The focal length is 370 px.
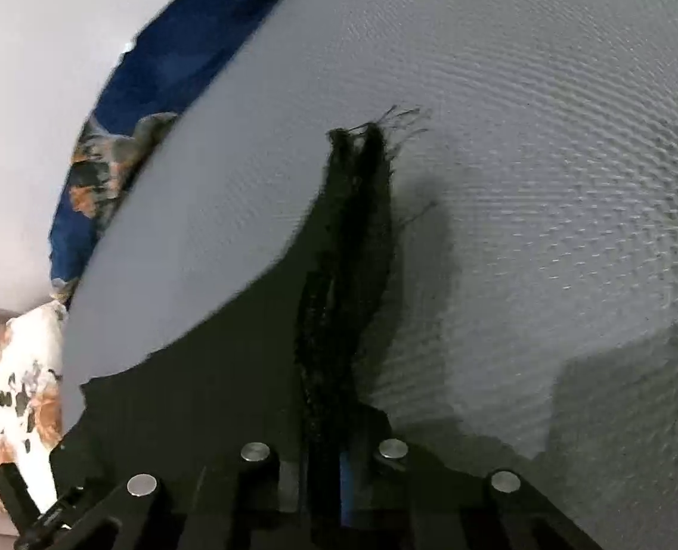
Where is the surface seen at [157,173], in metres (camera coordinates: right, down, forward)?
(-0.247, -0.141, 0.446)

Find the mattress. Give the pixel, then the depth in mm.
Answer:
(559, 178), 125 mm

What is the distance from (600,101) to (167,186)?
16.89 inches

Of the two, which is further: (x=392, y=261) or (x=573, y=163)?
(x=392, y=261)

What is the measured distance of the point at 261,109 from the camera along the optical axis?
0.951 feet

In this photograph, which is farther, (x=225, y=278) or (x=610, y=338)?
(x=225, y=278)

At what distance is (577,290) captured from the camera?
4.45 inches

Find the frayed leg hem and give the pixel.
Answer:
(350, 238)

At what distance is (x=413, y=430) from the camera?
0.460 ft

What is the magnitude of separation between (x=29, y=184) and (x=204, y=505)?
0.849 meters

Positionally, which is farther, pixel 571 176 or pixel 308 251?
pixel 308 251

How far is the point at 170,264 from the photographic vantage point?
13.24 inches

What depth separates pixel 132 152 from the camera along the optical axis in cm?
47.9

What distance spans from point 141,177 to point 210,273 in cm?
35.2

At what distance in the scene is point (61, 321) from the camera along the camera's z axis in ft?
2.524

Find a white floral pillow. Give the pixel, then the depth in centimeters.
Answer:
(22,375), 70.1 centimeters

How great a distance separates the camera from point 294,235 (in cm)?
22.1

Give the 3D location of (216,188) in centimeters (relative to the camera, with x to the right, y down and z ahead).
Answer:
(-10.8, -7.8, 30.7)

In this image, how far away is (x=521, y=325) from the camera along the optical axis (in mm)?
125

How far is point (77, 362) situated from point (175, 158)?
1.616 ft
